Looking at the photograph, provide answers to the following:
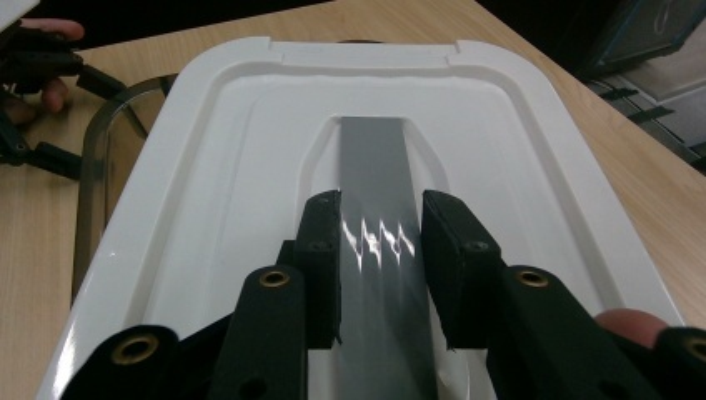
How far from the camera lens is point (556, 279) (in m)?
0.069

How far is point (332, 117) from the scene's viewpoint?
170 millimetres

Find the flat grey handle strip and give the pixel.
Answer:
(375,167)

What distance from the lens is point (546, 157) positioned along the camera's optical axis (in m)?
0.155

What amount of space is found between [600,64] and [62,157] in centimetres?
162.1

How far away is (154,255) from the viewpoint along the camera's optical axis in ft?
0.353

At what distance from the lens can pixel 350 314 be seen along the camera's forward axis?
9.0 cm

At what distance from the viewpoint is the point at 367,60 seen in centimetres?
18.7

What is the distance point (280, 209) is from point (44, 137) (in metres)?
0.325

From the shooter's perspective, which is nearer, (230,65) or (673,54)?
(230,65)

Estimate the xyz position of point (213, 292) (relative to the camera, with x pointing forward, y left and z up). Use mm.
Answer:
(108, 41, -28)

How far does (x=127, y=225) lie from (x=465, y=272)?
0.101 m

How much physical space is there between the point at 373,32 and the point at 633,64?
152.1cm

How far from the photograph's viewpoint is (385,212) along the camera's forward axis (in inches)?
4.53

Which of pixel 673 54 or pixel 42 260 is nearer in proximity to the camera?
pixel 42 260

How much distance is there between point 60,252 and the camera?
0.261 metres

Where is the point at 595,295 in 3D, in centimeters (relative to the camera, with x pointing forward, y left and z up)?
(10.7, -7.3, -2.9)

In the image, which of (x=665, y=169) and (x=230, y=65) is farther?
(x=665, y=169)
